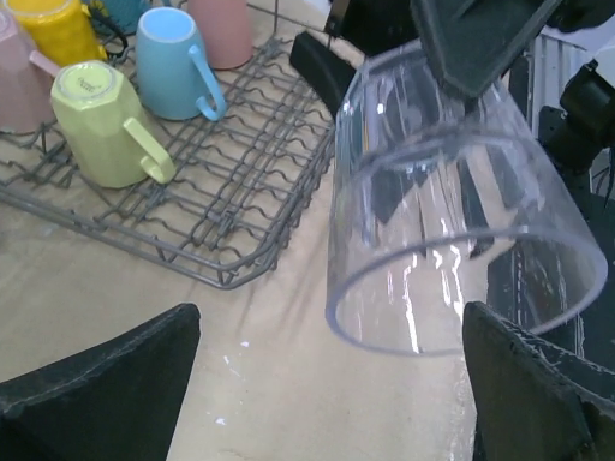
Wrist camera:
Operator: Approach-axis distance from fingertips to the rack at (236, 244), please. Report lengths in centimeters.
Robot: 24.6 cm in the pointing direction.
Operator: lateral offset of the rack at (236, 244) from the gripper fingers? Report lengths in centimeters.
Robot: Probably 11.7 cm left.
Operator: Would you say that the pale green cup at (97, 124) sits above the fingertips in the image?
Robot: Yes.
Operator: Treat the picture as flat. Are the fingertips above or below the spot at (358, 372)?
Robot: In the picture, the fingertips are above the spot at (358, 372).
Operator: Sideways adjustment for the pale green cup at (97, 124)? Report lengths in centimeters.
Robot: It comes to 22.7 cm left.
